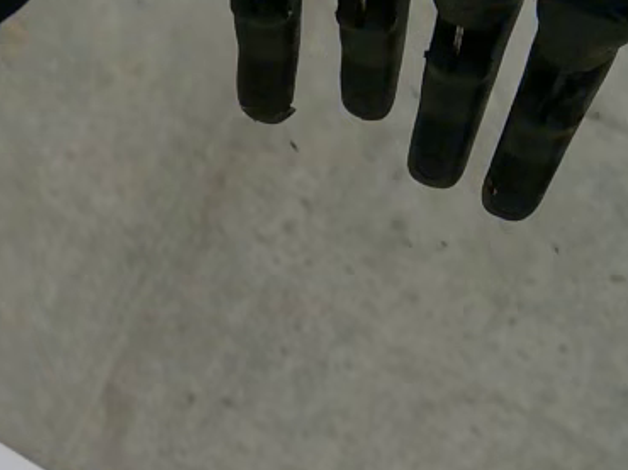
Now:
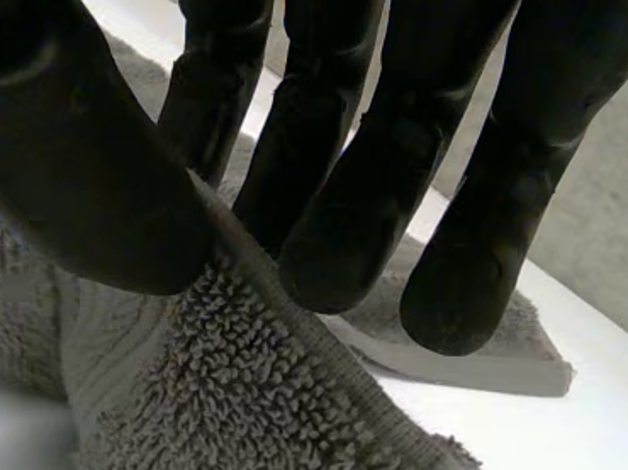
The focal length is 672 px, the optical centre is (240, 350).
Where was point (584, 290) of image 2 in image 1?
out of view
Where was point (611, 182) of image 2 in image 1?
out of view
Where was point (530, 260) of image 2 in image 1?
out of view
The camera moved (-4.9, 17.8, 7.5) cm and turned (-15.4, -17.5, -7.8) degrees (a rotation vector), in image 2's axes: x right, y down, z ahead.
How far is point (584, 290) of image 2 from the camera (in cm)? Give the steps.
In image 1: out of view, so can't triangulate
Depth by eye ≈ 60.5 cm
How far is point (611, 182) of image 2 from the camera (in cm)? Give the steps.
In image 1: out of view, so can't triangulate
Depth by eye ≈ 57.4 cm
